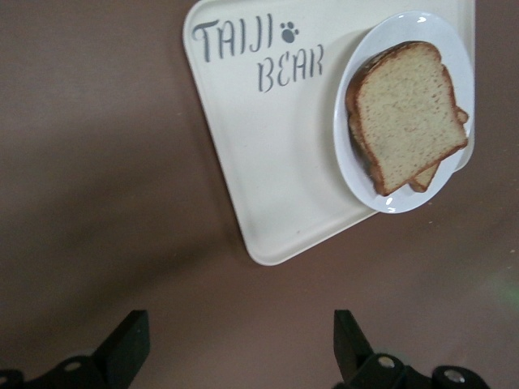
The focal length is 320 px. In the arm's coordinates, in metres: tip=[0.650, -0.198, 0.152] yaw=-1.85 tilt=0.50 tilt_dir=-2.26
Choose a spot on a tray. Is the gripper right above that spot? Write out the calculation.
Tray: at (268, 58)
Spot straight below the gripper: (177, 225)
Offset right in the image ≈ 0.099 m
Offset up in the image ≈ 0.150 m
Image right, in the arm's axes = (cos(yaw), sin(yaw)) = (cos(-1.85), sin(-1.85)) = (-0.276, -0.961)
Image up, in the arm's axes = (-sin(yaw), cos(yaw)) = (0.961, -0.276)
Move = offset right · image right + offset up · image up = 0.099 · (-0.276, -0.961) + 0.150 · (0.961, -0.276) = (0.117, -0.137) m
New position = tip + move = (0.650, -0.198) + (0.117, -0.137) = (0.767, -0.335) m
Length of the move = √(0.117² + (-0.137)²) = 0.180 m
Lined up (within 0.02 m)? 0.180 ≥ 0.02, so no
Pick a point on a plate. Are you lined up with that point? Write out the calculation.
Plate: at (413, 24)
Spot straight below the gripper: (177, 225)
Offset right in the image ≈ 0.271 m
Offset up in the image ≈ 0.190 m
Image right, in the arm's axes = (cos(yaw), sin(yaw)) = (cos(-1.85), sin(-1.85)) = (-0.276, -0.961)
Image up, in the arm's axes = (-sin(yaw), cos(yaw)) = (0.961, -0.276)
Move = offset right · image right + offset up · image up = 0.271 · (-0.276, -0.961) + 0.190 · (0.961, -0.276) = (0.108, -0.313) m
New position = tip + move = (0.650, -0.198) + (0.108, -0.313) = (0.758, -0.511) m
Length of the move = √(0.108² + (-0.313)²) = 0.331 m
Lined up (within 0.02 m)? 0.331 ≥ 0.02, so no
